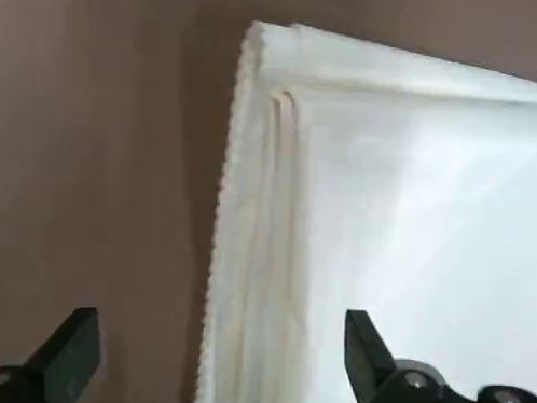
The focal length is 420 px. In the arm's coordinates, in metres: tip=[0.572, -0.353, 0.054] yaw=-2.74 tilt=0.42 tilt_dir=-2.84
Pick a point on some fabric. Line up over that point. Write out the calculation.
Fabric: at (403, 185)
Where the gripper would land: (188, 268)
Offset right in the picture ≈ 0.113 m
Offset up in the picture ≈ 0.036 m
Picture right, in the arm's axes = (cos(yaw), sin(yaw)) = (cos(-2.74), sin(-2.74)) = (-0.920, -0.391)
Picture up, in the arm's axes = (-sin(yaw), cos(yaw)) = (0.391, -0.920)
Move = offset right · picture right + offset up · picture up = 0.113 · (-0.920, -0.391) + 0.036 · (0.391, -0.920) = (-0.090, -0.077) m
New position = tip + move = (0.572, -0.353) + (-0.090, -0.077) = (0.482, -0.430) m
Distance to move = √((-0.090)² + (-0.077)²) = 0.118 m
Lined up already (within 0.02 m)? 0.118 ≥ 0.02, so no
